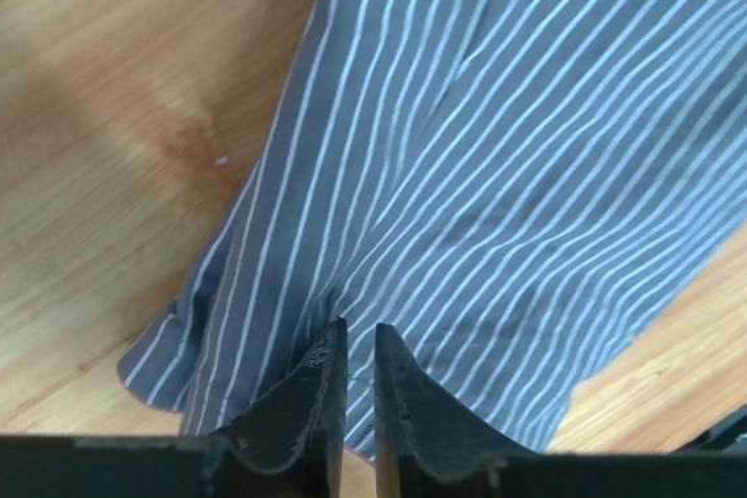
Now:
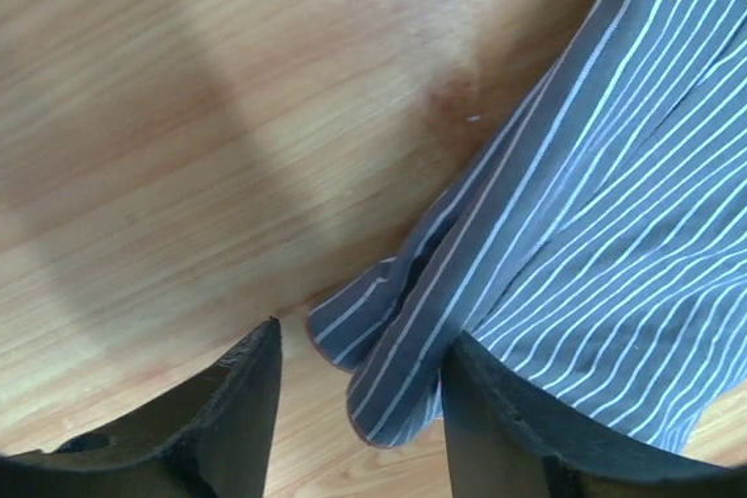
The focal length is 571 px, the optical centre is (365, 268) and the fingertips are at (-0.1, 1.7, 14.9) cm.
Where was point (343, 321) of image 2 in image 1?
[144, 363]
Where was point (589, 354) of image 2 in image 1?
[426, 355]
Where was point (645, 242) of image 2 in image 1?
[449, 236]
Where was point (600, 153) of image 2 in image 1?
[368, 159]
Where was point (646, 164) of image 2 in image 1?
[426, 163]
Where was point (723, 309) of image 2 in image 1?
[566, 297]
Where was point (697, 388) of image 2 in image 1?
[543, 380]
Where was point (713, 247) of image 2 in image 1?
[525, 234]
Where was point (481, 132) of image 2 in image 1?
[235, 172]
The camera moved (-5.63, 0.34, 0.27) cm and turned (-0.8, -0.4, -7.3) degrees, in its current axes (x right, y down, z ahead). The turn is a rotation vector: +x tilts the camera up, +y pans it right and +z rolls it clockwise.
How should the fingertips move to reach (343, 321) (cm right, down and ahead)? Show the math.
In image 1: (144, 363)
Lens distortion: small
With the camera's turn undone = (144, 363) rotated by (0.8, 0.4, 7.3) degrees = (139, 326)
Shift in x = 139 - 343 = -204 px
Pixels from centre = 139 - 365 = -226 px
Depth = (focal length × move right - pixels from centre × move ahead) / shift = (571 × (-5.63) - (-226) × 0.27) / (-204) = (-3214.73 - (-61.02)) / (-204) = -3153.71 / (-204) = 15.5 cm
Right of the camera = (x - centre x) × depth / focal length = (343 - 365) × 15.5 / 571 = -0.6 cm
Down from the camera = (y - centre y) × depth / focal length = (321 - 268) × 15.5 / 571 = 1.4 cm
From the fingertips = (right, down, depth) - fingertips = (-0.6, 1.4, 15.5) - (-0.1, 1.7, 14.9) = (-0.5, -0.3, 0.6) cm
Between the fingers? maybe
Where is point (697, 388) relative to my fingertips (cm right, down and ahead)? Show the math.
In image 1: (543, 380)
Lens distortion: small
With the camera's turn undone = (543, 380) rotated by (0.8, 0.4, 7.3) degrees = (532, 394)
Shift in x = 532 - 697 = -165 px
Pixels from centre = 532 - 365 = 167 px
Depth = (focal length × move right - pixels from centre × move ahead) / shift = (571 × (-5.63) - 167 × 0.27) / (-165) = (-3214.73 - 45.09) / (-165) = -3259.82 / (-165) = 19.8 cm
Right of the camera ≈ 11.7 cm
Down from the camera ≈ 4.2 cm
From the fingertips = (right, down, depth) - fingertips = (11.7, 4.2, 19.8) - (-0.1, 1.7, 14.9) = (11.8, 2.5, 4.9) cm
Between the fingers? no
